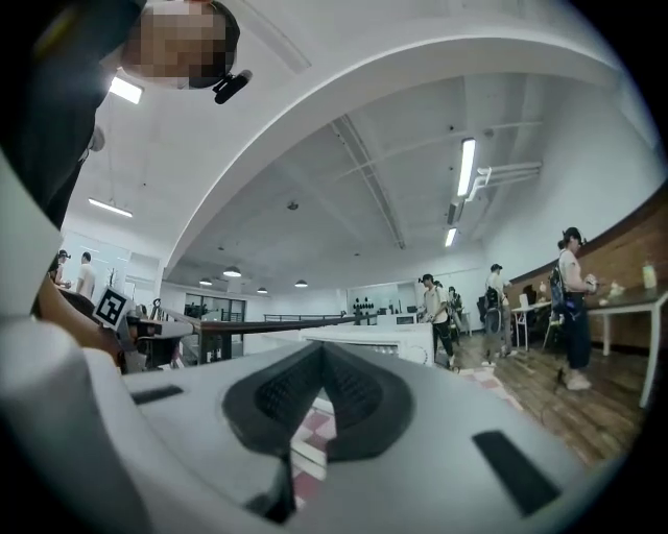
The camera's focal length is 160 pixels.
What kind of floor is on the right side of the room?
A brown wood-look floor.
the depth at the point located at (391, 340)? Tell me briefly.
0.36 meters or so.
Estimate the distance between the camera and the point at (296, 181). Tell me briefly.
Maybe 2.88 meters.
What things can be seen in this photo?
A gripper with black fingers, several people, some wearing backpacks, tables, ceiling lights, and a square black-and-white marker.
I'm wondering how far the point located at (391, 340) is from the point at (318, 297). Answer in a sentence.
I get 5.95 meters.
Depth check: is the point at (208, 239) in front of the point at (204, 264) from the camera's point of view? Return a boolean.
true
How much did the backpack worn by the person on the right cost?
Can't tell from the photo.
